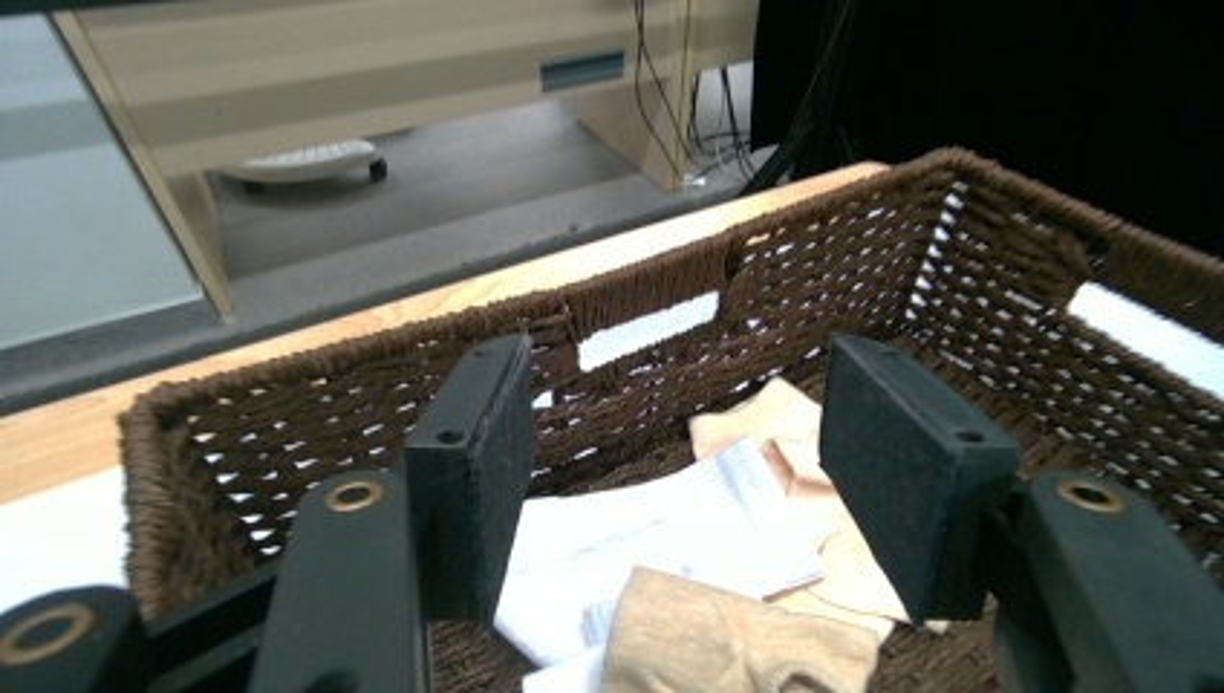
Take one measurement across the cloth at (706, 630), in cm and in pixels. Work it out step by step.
Physical size ≈ 8.2 cm
Edge pixels: (613, 630), (867, 630)
Apparent size = 867 - 613 = 254 px
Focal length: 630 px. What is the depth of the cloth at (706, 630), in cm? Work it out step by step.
Depth = focal length × physical size / apparent size = 630 × 8.2 / 254 = 20.3 cm
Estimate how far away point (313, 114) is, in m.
1.253
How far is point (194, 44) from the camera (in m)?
1.087
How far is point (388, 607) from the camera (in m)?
0.052
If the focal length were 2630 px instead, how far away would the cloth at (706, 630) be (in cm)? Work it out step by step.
Depth = focal length × physical size / apparent size = 2630 × 8.2 / 254 = 84.9 cm
